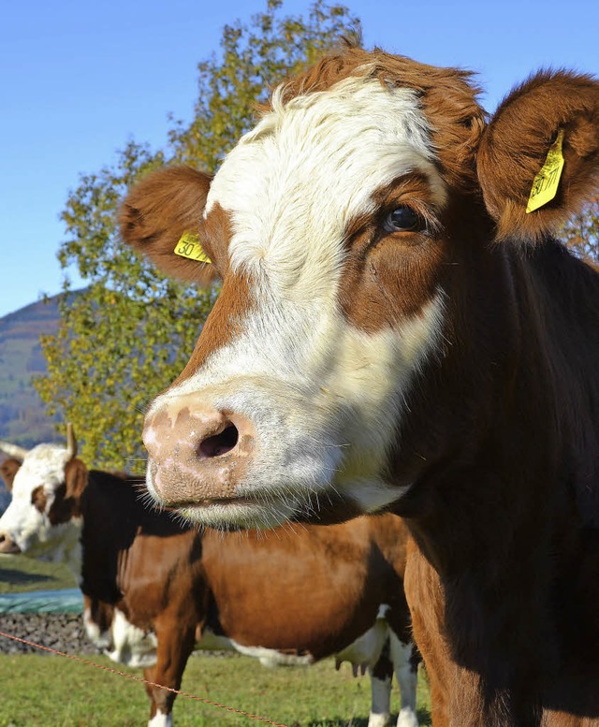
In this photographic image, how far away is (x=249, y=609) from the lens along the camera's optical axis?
26.7ft

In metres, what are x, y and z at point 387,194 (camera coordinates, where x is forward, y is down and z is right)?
(2.32, -0.41, 0.21)

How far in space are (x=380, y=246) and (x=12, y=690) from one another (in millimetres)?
8825

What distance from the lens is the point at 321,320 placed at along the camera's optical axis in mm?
2205

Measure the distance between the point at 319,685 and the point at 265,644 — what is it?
11.7 feet

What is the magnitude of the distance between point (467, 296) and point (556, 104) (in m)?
0.50

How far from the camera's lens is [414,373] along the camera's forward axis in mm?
2287

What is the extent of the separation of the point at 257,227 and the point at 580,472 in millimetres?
1082

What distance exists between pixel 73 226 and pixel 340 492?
46.3 ft

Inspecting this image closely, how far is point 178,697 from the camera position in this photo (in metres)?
9.77

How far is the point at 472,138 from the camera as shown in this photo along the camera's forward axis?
243 centimetres

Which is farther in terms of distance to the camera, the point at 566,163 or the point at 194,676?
the point at 194,676

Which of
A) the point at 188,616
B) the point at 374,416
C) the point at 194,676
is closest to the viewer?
the point at 374,416

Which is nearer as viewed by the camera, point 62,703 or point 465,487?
point 465,487

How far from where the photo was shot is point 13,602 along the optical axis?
16594 millimetres

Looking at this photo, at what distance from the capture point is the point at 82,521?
8.81m

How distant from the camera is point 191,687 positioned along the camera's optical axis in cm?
1064

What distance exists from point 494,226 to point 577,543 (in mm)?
848

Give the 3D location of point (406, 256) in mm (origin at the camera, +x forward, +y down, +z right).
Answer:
(2289, -252, 253)

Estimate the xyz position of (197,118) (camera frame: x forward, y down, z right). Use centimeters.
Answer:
(1430, -362, -150)

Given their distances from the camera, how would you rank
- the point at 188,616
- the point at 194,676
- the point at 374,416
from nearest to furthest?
1. the point at 374,416
2. the point at 188,616
3. the point at 194,676

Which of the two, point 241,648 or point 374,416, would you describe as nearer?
point 374,416

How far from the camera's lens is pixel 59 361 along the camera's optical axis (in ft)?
52.8
